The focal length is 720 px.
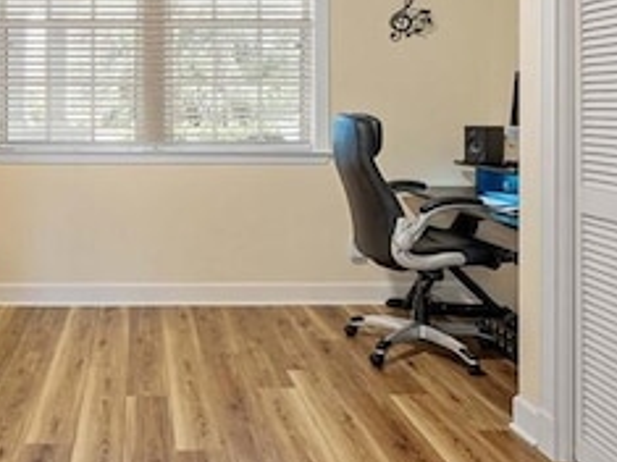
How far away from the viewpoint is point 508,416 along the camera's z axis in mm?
2942

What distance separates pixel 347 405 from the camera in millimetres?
2905

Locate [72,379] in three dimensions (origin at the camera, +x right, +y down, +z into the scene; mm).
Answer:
(-974, 604, 2910)

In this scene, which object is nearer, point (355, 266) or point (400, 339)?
point (400, 339)

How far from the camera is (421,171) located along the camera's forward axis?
4261 mm

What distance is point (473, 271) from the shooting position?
4.29 m

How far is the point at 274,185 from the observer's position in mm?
4097

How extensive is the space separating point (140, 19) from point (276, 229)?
141cm

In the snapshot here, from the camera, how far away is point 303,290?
4.22 metres

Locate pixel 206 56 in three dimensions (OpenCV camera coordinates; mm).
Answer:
(-578, -983, 3922)

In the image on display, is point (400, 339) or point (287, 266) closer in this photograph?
point (400, 339)

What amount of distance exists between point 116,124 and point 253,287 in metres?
1.19

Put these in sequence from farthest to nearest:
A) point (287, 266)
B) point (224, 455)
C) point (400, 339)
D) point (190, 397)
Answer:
point (287, 266)
point (400, 339)
point (190, 397)
point (224, 455)

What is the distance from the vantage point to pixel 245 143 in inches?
159

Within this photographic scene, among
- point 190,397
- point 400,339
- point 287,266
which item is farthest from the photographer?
point 287,266

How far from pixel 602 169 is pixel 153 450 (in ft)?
5.31

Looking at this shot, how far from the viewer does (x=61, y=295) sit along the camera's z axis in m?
3.90

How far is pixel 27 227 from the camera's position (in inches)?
150

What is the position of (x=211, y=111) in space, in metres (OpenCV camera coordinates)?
(-0.56, -0.68, 3.98)

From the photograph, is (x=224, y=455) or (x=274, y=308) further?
(x=274, y=308)

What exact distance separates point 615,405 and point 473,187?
177cm

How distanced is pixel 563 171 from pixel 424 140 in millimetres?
1767

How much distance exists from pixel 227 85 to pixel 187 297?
1.22 meters
